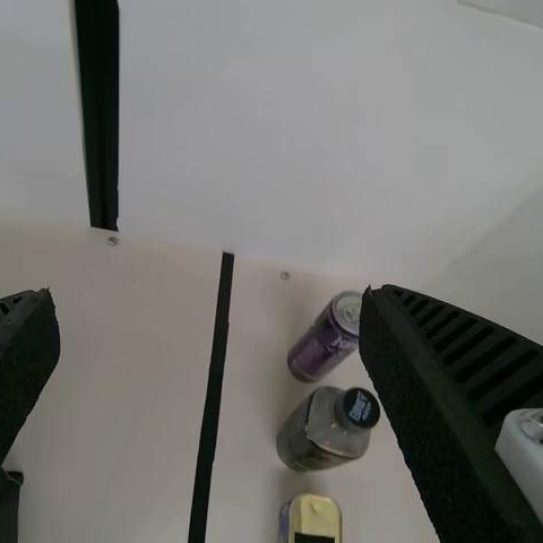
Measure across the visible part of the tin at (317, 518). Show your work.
Physical span: about 6.6 cm
Edge pixels: (278, 518), (341, 518)
Span in the image = 341 - 278 = 63 px
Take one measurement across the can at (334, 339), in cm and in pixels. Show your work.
Physical span: about 5.4 cm
Edge pixels: (313, 322), (351, 353)
Span in the image = sqrt((351 - 313)^2 + (353 - 322)^2) = 49 px
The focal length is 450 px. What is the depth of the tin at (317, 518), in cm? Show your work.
Depth = focal length * physical span / span in the image = 450 * 6.6 / 63 = 47.1 cm
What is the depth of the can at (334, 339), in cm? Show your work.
Depth = focal length * physical span / span in the image = 450 * 5.4 / 49 = 49.6 cm
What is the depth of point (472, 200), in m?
0.544
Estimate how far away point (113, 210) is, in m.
0.611
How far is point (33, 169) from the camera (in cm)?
55.4
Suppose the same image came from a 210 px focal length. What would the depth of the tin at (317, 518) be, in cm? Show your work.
Depth = focal length * physical span / span in the image = 210 * 6.6 / 63 = 22.0 cm
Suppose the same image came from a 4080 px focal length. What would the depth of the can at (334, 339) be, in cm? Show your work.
Depth = focal length * physical span / span in the image = 4080 * 5.4 / 49 = 449.6 cm
